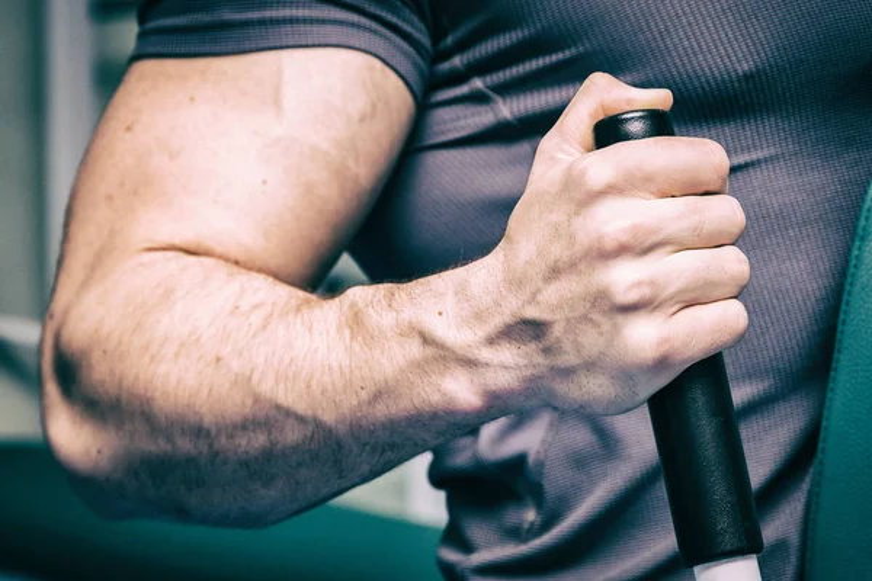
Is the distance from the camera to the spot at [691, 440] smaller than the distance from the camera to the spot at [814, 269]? yes
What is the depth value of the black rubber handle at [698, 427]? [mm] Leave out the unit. 445
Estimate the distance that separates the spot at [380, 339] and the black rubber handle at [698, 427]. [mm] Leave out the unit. 118
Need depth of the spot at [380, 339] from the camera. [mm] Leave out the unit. 493
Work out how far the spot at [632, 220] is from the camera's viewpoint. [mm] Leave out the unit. 440
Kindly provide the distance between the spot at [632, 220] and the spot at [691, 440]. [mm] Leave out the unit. 73
